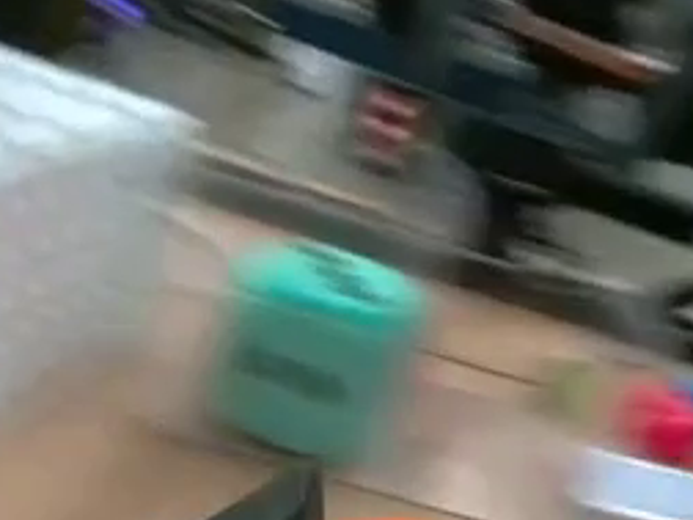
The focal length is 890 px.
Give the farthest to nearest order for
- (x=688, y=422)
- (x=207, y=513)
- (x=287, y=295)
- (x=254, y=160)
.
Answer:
(x=254, y=160), (x=688, y=422), (x=287, y=295), (x=207, y=513)

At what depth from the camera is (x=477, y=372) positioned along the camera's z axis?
58.1cm

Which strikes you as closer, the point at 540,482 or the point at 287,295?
the point at 287,295

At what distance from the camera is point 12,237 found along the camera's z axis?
37.1cm

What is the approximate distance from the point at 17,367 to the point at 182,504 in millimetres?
98

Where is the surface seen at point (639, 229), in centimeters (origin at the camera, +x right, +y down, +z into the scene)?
(39.2, -4.1, 116.0)

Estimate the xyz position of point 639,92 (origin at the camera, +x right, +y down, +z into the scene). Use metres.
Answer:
(0.133, -0.076, 0.397)

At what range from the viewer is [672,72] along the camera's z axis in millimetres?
366

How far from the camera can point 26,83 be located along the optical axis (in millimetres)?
522

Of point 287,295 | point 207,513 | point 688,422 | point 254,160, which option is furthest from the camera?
point 254,160

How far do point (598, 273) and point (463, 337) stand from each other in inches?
7.43

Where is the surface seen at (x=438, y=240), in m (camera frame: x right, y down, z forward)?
(0.081, -0.016, 0.761)

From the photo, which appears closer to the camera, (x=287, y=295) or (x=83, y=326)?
(x=287, y=295)

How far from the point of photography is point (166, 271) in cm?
60.7

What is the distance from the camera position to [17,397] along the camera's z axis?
413 mm

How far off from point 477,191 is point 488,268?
0.065m

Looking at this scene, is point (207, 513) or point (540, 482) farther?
point (540, 482)

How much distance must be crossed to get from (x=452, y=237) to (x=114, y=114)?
13.33 inches

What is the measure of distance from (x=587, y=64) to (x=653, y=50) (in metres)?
0.030

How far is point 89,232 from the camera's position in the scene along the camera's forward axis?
431 millimetres

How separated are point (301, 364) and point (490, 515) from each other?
11.8 centimetres

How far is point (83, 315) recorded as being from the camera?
0.453 meters

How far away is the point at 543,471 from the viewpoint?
0.476 metres
